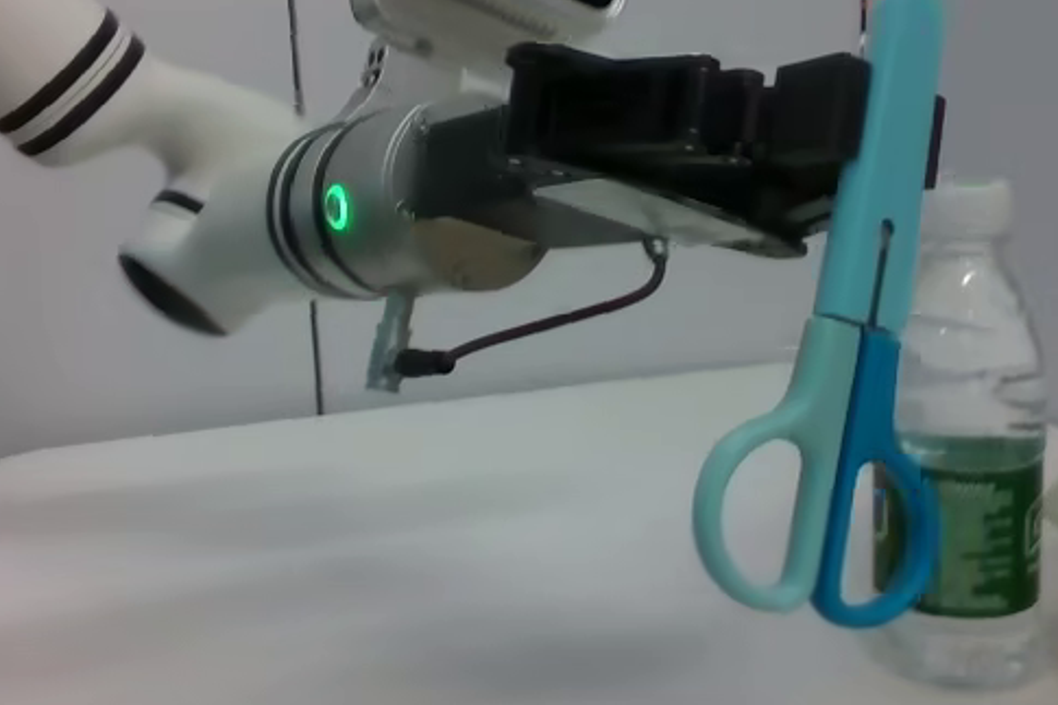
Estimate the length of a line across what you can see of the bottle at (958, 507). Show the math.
Actual span ≈ 17.6 cm
Opposite edges: (954, 686), (968, 184)
Apparent span = √((968 - 954)² + (686 - 184)²) = 502 px
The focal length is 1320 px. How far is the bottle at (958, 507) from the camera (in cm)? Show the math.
Depth = focal length · actual span / apparent span = 1320 · 17.6 / 502 = 46.3 cm
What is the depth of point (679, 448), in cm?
77.1
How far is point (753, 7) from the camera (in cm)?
92.3
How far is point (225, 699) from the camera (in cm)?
48.1
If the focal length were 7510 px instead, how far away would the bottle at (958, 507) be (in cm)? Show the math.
Depth = focal length · actual span / apparent span = 7510 · 17.6 / 502 = 263.3 cm
